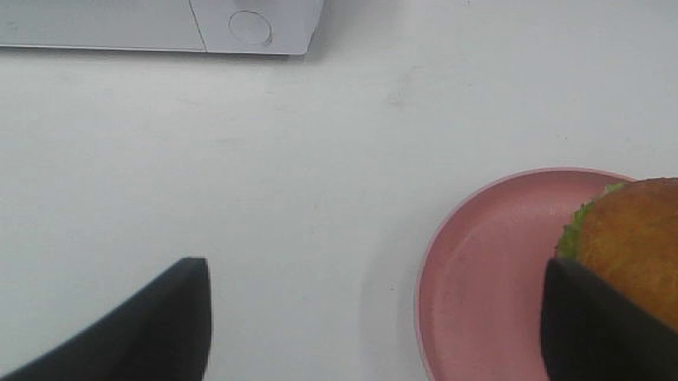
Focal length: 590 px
[request] Camera-to-pink plate at pixel [490, 297] range?
A. 218.7 cm
B. 67.5 cm
C. 121.5 cm
D. 37.5 cm
[reply] D.
[request] Check whether the burger at pixel [672, 255] sits less than 10 cm away from the jaw tips.
A. Yes
B. No
[reply] B.
[request] Relative to my fingertips, how far to the side is the pink plate at pixel [490, 297]?
A. left: 7.6 cm
B. right: 7.6 cm
[reply] B.
